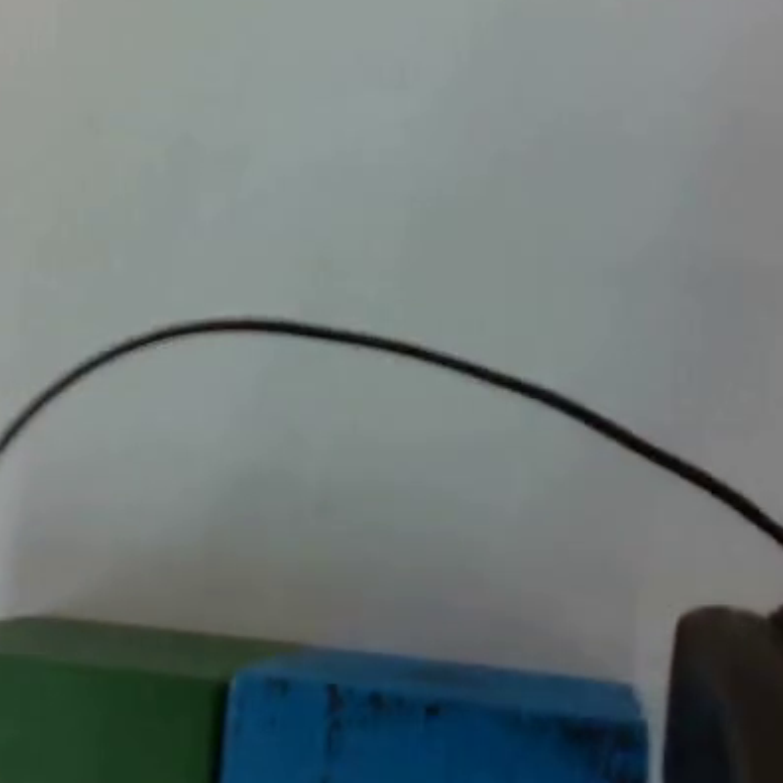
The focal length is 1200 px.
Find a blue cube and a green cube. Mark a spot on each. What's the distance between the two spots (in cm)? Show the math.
Blue cube: at (328, 730), depth ≈ 14.5 cm
Green cube: at (14, 712), depth ≈ 15.3 cm
Gap across the image ≈ 3.9 cm
Depth gap = 15.3 − 14.5 = 0.8 cm
Total distance = √(gap across the image² + depth gap²) = √(3.9² + 0.8²) = 4.0 cm
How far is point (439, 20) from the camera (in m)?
0.213
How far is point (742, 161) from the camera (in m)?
0.197
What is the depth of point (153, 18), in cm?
22.6
